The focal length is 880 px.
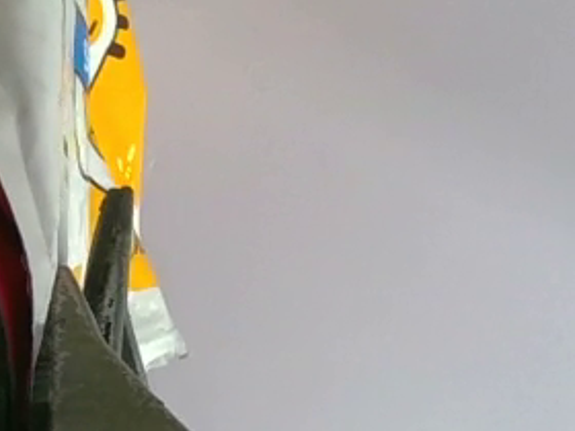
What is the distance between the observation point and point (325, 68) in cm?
79.0

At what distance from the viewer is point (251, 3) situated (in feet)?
2.591

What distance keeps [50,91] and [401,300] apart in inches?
26.90

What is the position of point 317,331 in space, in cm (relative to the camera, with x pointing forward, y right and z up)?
(77.5, 2.0, -9.6)

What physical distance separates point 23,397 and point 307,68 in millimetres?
716

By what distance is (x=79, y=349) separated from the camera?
0.330 feet

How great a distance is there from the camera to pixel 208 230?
0.774 meters

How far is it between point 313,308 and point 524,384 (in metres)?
0.174

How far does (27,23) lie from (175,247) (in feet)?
2.176

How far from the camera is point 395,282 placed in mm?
781

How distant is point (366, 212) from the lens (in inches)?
30.86

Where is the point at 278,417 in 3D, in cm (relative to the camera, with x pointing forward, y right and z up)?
(76.7, -1.2, -16.6)

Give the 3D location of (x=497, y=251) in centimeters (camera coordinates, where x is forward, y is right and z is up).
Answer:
(78.9, 16.5, -2.7)

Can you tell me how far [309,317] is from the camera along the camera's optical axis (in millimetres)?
775

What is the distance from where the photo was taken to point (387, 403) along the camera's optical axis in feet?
2.541

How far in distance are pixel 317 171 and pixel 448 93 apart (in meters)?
0.129

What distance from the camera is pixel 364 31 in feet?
2.608
